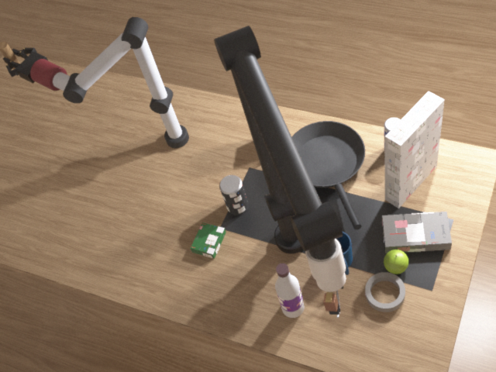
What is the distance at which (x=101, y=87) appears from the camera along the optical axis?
2392mm

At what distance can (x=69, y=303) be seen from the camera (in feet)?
9.640

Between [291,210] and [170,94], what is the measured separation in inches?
22.22

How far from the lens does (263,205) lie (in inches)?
79.14

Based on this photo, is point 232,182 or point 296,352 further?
point 232,182

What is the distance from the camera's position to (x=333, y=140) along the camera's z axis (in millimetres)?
2092

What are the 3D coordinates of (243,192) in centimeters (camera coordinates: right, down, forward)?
(-1.2, 1.9, 194.7)

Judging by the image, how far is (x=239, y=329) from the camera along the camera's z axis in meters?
1.810

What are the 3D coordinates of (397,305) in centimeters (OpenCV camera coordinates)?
(38.7, 30.9, 175.3)

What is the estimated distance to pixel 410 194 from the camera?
194.1 cm

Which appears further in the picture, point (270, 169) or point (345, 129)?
point (345, 129)

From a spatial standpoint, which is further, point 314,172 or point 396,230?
point 314,172

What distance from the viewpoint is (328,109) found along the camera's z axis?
3.285 m

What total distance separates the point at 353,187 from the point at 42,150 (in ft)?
3.432

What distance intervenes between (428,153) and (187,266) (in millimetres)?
745

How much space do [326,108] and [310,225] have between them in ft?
6.789

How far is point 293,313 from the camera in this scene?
1.779 metres
